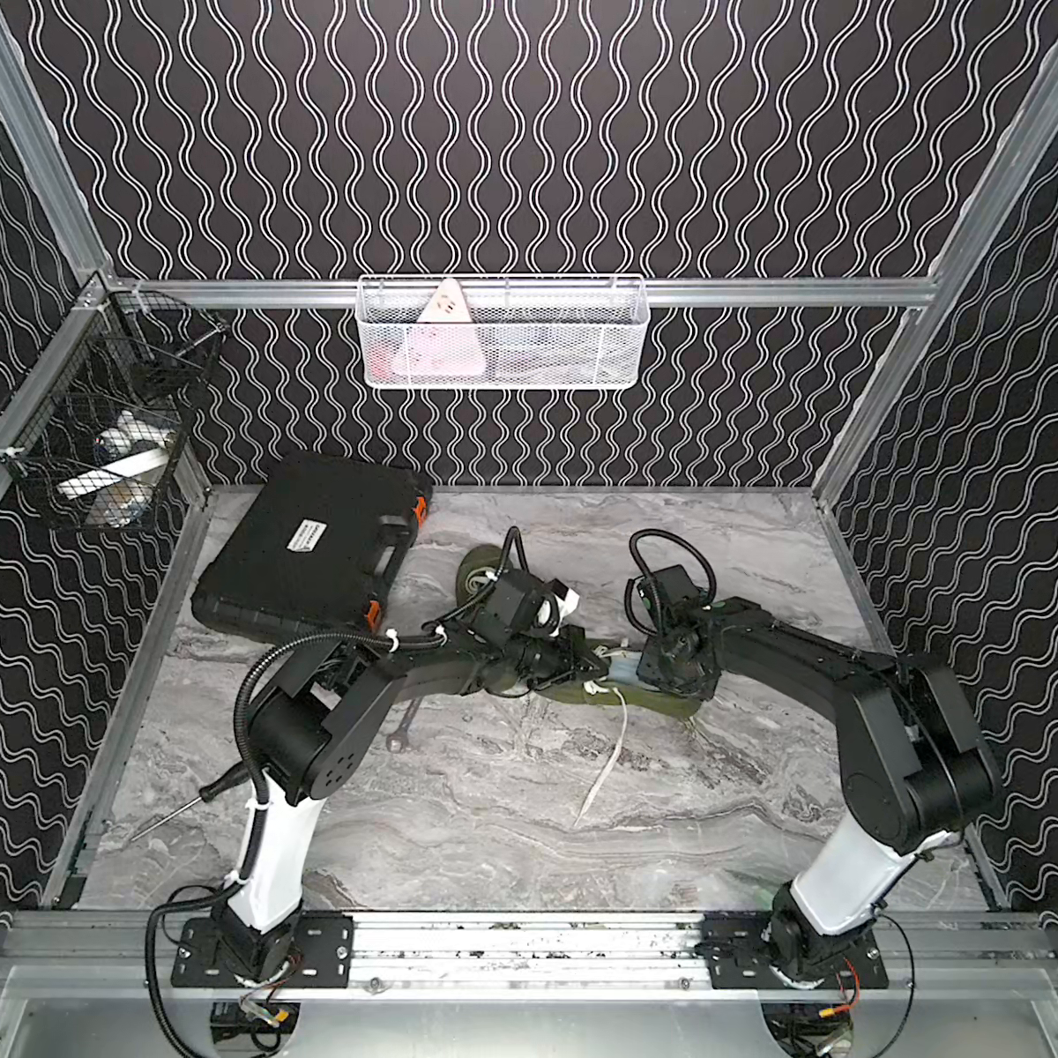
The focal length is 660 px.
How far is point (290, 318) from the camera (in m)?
1.016
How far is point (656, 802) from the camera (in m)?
0.875
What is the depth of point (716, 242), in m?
0.923
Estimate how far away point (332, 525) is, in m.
1.084
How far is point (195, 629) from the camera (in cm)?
103.2
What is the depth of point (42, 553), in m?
0.832
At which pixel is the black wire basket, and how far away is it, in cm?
(97, 440), 85.5 cm
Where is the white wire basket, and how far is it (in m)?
(417, 331), 0.911 m
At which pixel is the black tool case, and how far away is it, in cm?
(308, 517), 108.9 cm
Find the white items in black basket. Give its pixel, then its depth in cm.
(128, 458), 76.1 cm
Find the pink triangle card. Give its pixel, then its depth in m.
(443, 341), 0.881 m
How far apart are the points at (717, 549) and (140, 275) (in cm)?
101.2
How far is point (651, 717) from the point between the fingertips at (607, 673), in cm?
10.6
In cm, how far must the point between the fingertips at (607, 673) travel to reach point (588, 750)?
11.2
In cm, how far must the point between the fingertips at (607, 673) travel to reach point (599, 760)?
12.0
